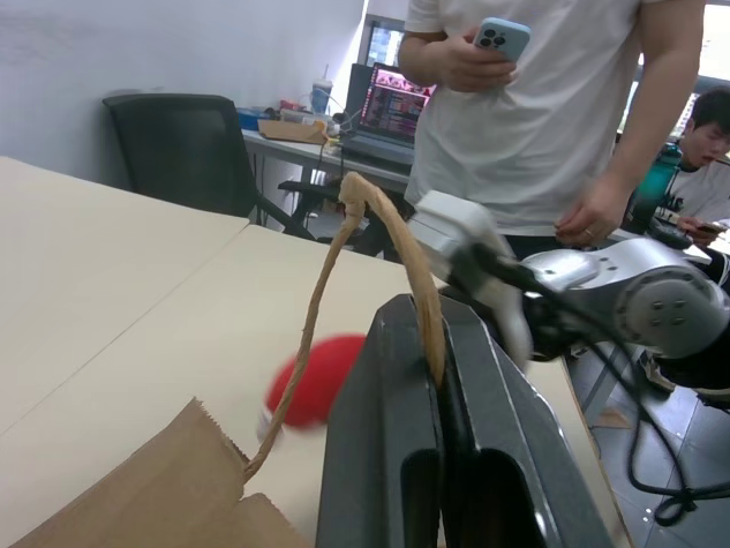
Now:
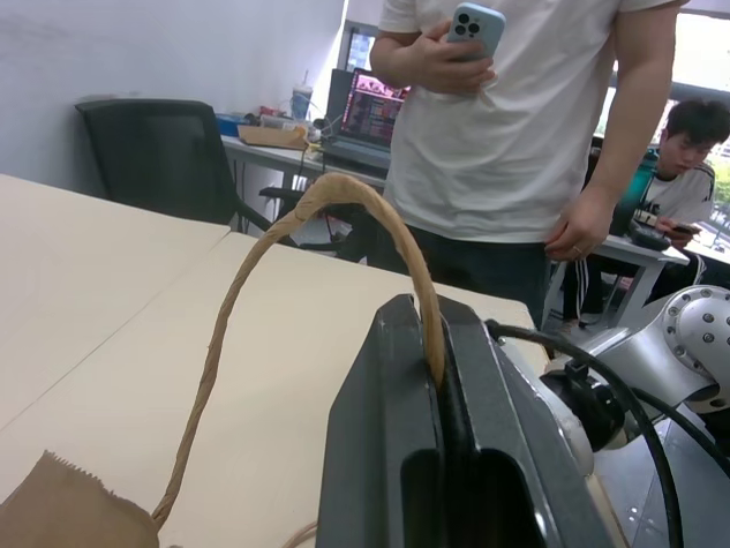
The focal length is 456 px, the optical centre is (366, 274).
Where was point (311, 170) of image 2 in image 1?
[330, 164]
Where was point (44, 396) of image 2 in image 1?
[73, 378]
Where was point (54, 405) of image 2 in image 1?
[82, 386]
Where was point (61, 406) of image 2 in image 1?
[89, 388]
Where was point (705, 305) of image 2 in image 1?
moved
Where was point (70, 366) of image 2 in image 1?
[97, 350]
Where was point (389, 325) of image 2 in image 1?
on the gripper
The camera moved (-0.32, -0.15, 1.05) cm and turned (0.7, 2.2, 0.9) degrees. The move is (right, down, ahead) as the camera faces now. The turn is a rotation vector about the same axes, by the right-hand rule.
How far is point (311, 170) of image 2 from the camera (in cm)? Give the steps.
Same point in image 1: (330, 164)
Lens distortion: small
Without the rotation = (330, 164) rotated by (-0.7, -2.2, -0.9) degrees = (311, 170)
Parallax in x = 311 - 311 = 0 px, too small to triangulate
Depth ~ 147.9 cm
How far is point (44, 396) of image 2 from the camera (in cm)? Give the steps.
Same point in image 1: (73, 378)
Lens distortion: small
Without the rotation = (73, 378) rotated by (-0.7, -2.2, -0.9) degrees = (48, 392)
Parallax in x = 48 - 44 = 4 px, too small to triangulate
Depth ~ 35.7 cm
